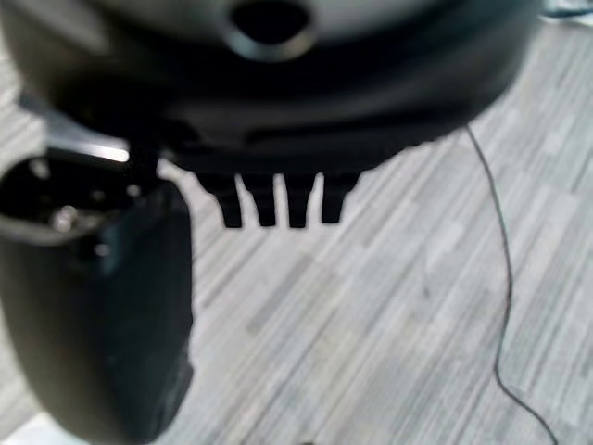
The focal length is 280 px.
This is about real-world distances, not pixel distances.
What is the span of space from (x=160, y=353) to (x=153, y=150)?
64 mm

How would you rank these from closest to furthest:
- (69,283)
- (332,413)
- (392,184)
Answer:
1. (69,283)
2. (332,413)
3. (392,184)

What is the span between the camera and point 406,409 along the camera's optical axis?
0.53 meters

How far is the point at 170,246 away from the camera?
0.08m

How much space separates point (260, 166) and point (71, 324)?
60 millimetres

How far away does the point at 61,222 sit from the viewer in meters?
0.07

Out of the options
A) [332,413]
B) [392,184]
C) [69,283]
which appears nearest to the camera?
[69,283]

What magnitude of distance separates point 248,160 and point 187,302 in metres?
0.06

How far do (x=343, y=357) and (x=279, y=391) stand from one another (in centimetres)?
14.6

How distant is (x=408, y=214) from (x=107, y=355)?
0.71 metres

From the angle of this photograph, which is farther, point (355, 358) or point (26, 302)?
point (355, 358)

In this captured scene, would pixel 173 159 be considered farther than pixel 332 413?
No

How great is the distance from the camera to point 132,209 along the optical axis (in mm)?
68

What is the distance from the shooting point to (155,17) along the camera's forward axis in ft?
0.14

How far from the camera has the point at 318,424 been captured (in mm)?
532

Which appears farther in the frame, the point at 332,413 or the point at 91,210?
the point at 332,413

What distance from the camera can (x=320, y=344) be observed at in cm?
59.3

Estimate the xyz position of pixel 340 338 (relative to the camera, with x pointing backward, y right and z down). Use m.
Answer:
(-0.593, 0.095, 0.227)

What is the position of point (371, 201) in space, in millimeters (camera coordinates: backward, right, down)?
(-725, 196, -78)

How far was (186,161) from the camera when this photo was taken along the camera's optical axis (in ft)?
0.23

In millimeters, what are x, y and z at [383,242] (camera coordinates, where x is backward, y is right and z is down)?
(-675, 212, 26)

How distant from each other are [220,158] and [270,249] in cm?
64.0

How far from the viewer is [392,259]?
25.79 inches
